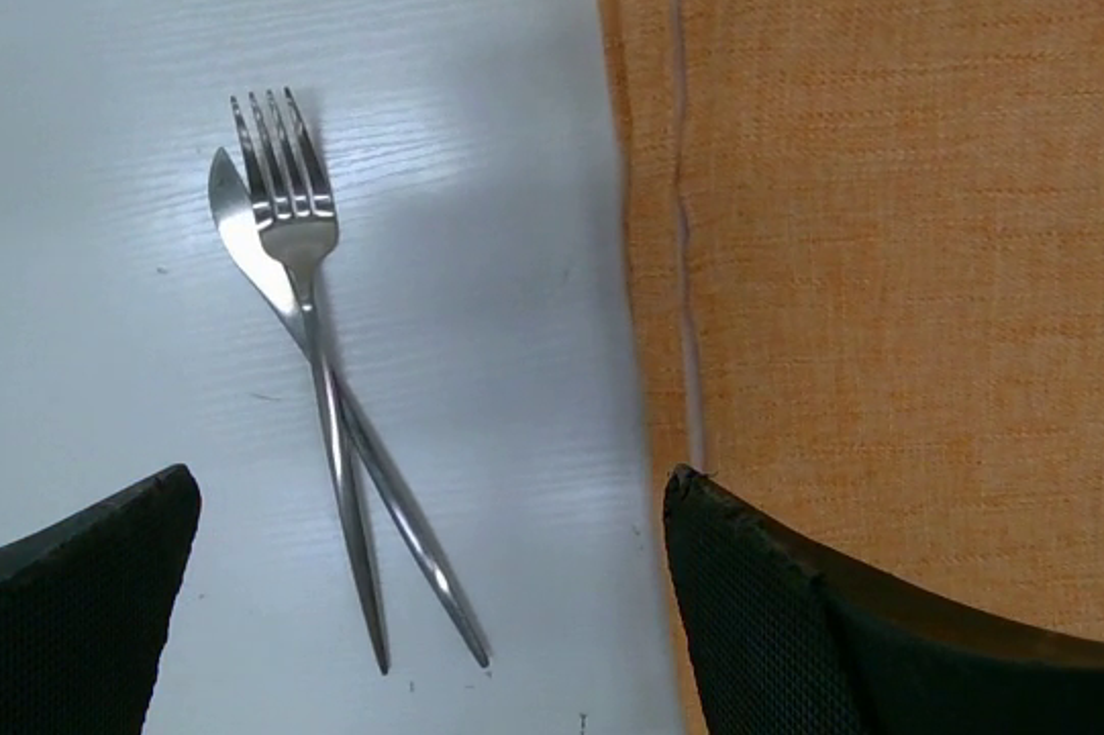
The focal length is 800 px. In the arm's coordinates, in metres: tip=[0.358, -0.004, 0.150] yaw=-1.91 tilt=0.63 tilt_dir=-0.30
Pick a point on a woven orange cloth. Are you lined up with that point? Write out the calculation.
Woven orange cloth: pixel (886, 164)
Where the gripper would land if lowered vertically: (453, 338)
Error right in the picture ≈ 0.135 m
Error up in the picture ≈ 0.060 m
Picture right, in the arm's axes = (cos(yaw), sin(yaw)) = (cos(-1.91), sin(-1.91)) = (-0.333, -0.943)
Picture up, in the arm's axes = (-sin(yaw), cos(yaw)) = (0.943, -0.333)
Move = error right * picture right + error up * picture up = 0.135 * (-0.333, -0.943) + 0.060 * (0.943, -0.333) = (0.012, -0.147) m
Target = tip + move = (0.358, -0.004) + (0.012, -0.147) = (0.370, -0.151) m
Distance to move = sqrt(0.012^2 + (-0.147)^2) = 0.147 m
Lined up (within 0.02 m)? 0.147 >= 0.02, so no
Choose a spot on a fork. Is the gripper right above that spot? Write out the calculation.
Fork: pixel (296, 215)
Where the gripper would land if lowered vertically: (453, 338)
Error right in the picture ≈ -0.053 m
Error up in the picture ≈ 0.042 m
Picture right, in the arm's axes = (cos(yaw), sin(yaw)) = (cos(-1.91), sin(-1.91)) = (-0.333, -0.943)
Picture up, in the arm's axes = (-sin(yaw), cos(yaw)) = (0.943, -0.333)
Move = error right * picture right + error up * picture up = -0.053 * (-0.333, -0.943) + 0.042 * (0.943, -0.333) = (0.057, 0.036) m
Target = tip + move = (0.358, -0.004) + (0.057, 0.036) = (0.415, 0.032) m
Distance to move = sqrt(0.057^2 + 0.036^2) = 0.067 m
Lined up (within 0.02 m)? 0.067 >= 0.02, so no
